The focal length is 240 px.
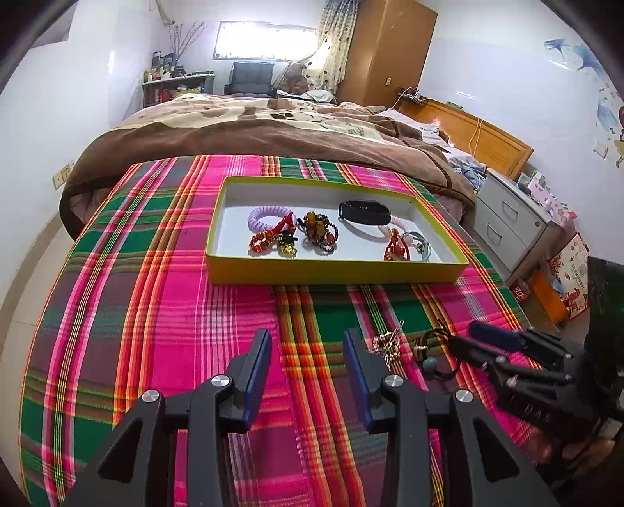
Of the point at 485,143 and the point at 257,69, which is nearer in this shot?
the point at 485,143

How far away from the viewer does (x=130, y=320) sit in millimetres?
151

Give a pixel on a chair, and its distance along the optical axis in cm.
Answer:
(249,78), 194.9 cm

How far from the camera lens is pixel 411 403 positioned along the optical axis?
0.065 metres

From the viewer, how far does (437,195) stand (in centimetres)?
85.5

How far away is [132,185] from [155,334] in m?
0.269

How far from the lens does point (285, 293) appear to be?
0.670 ft

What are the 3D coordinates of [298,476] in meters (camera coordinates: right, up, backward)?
(-0.007, -0.123, -0.105)

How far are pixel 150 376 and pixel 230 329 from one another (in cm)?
7.3

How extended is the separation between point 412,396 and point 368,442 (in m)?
0.094

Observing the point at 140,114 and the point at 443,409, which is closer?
the point at 443,409

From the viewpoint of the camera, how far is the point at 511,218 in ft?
2.459

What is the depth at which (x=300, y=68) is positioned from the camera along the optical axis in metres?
1.945

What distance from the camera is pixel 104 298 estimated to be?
15.5 cm

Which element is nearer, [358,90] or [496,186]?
[496,186]

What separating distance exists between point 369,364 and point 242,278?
134mm

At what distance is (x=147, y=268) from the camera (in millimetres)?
190

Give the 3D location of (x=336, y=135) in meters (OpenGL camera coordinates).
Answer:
(0.112, 0.556, -0.860)
